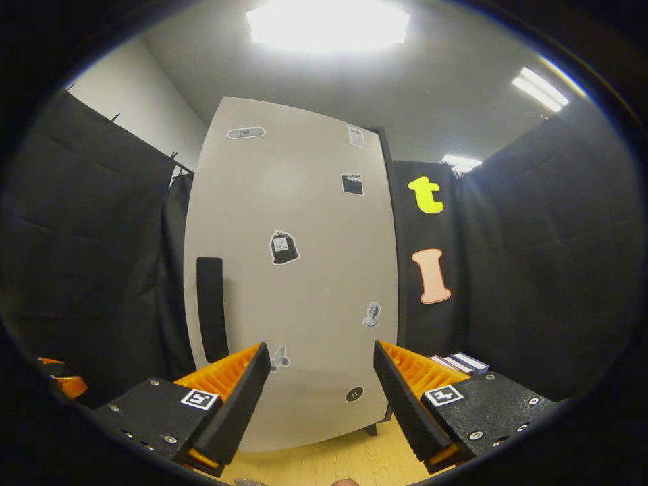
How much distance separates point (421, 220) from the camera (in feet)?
3.358

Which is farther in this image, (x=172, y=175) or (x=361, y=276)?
(x=172, y=175)

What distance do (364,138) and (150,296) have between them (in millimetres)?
1031

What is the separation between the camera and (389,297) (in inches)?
13.44

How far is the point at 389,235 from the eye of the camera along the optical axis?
0.365 meters

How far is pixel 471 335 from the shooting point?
2.538 ft

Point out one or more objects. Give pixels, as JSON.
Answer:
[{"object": "door", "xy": [298, 271]}, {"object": "books", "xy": [457, 364]}]

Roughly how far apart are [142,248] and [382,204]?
3.384 ft

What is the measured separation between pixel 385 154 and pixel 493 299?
881 mm

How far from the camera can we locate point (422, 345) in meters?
0.827

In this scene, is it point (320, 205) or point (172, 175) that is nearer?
point (320, 205)

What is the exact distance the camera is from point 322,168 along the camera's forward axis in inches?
13.16

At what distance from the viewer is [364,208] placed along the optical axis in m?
0.353

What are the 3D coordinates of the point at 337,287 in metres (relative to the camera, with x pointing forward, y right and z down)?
(0.306, 0.019, 0.074)

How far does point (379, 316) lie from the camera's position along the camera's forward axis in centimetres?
32.8

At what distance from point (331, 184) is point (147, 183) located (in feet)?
3.783

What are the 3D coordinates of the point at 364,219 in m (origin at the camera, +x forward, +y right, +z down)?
(0.349, 0.066, -0.044)

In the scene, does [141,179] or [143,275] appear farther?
[141,179]
